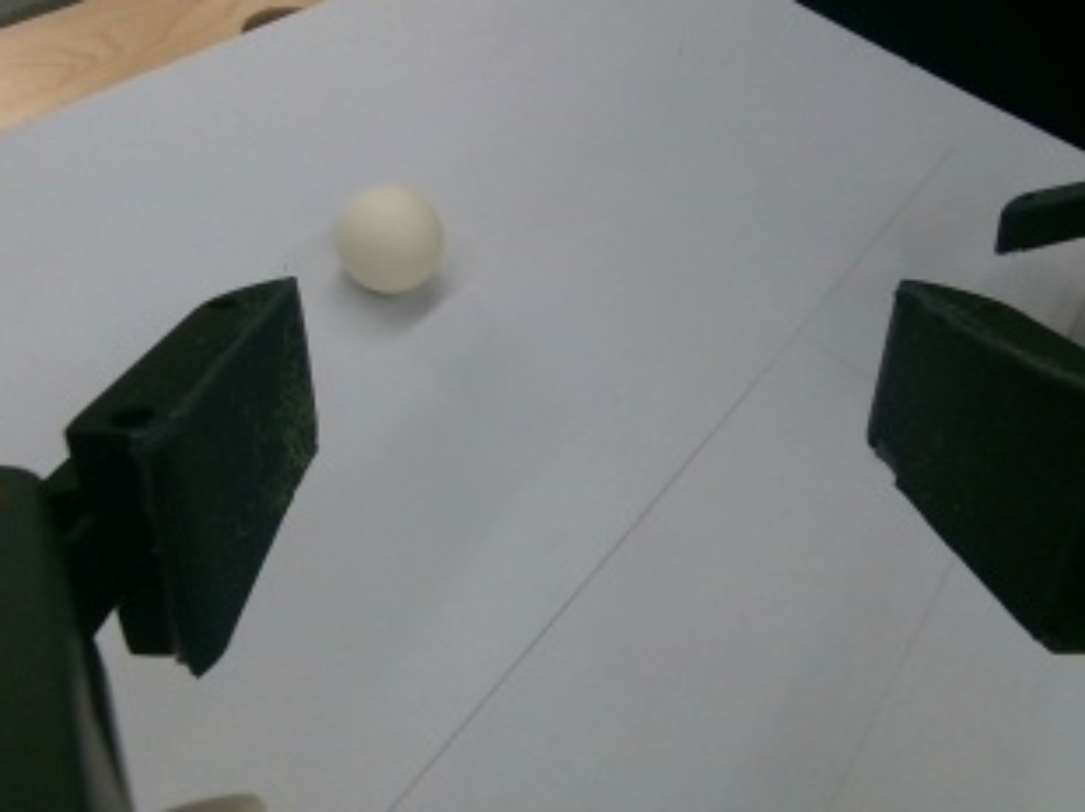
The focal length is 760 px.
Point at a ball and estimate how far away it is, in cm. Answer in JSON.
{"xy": [386, 239], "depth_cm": 26.7}
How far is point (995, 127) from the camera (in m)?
0.436
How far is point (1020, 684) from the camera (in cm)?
24.2
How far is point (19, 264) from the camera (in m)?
0.276
